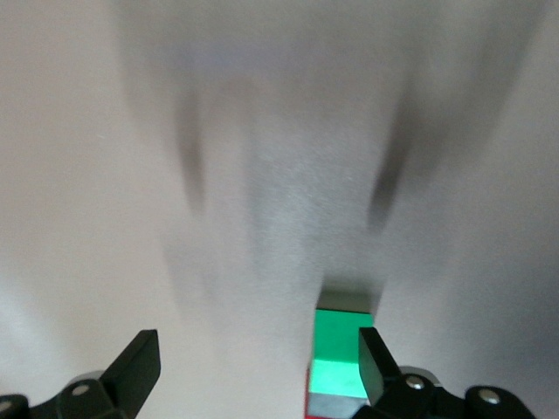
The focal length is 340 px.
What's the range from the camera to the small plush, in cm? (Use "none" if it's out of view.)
none
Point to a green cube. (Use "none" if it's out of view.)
[341, 350]
